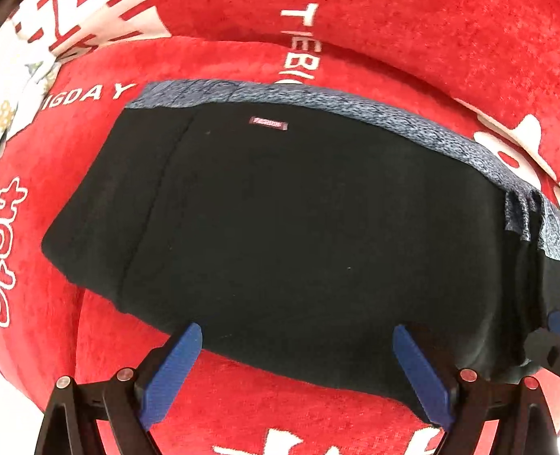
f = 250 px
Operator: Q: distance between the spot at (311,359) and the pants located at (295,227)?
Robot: 6.9 cm
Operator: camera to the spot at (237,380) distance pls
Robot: 12.8 cm
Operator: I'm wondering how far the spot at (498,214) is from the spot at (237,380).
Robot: 22.5 cm
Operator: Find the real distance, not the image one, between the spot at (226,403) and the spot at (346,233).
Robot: 12.7 cm
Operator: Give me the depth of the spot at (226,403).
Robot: 12.4 cm
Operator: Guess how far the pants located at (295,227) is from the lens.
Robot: 13.0 cm
